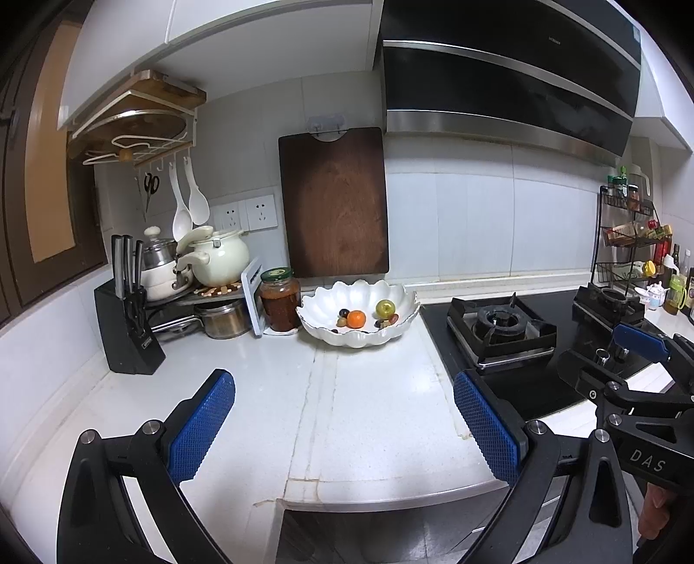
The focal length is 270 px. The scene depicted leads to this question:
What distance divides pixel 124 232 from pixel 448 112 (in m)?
0.90

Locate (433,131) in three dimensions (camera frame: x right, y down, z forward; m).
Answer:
(0.214, -0.385, 0.520)

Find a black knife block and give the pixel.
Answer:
(128, 330)

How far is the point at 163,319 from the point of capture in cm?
65.1

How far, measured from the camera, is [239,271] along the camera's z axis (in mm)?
637

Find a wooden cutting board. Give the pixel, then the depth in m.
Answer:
[334, 204], 0.654 m

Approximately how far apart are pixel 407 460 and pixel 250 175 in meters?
0.74

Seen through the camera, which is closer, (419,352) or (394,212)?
(419,352)

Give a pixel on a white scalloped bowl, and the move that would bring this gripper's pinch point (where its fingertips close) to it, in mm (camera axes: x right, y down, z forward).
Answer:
(391,332), offset (95, 41, 388)

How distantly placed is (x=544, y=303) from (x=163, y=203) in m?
1.15

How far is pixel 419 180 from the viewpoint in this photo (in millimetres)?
645

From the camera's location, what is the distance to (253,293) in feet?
1.99

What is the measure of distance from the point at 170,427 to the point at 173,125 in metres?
0.65

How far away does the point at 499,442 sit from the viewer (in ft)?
0.22

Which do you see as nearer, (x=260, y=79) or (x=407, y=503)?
(x=407, y=503)

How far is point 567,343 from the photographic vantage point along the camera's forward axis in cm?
44.2

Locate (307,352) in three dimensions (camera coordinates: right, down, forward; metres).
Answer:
(-0.078, 0.125, 0.563)

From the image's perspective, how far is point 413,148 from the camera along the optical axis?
61.2 centimetres

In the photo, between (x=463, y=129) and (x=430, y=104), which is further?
(x=463, y=129)

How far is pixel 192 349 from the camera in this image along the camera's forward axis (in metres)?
0.60

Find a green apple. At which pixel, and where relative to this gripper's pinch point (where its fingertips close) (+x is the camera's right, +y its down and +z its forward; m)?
(386,308), offset (0.103, -0.001, 0.501)
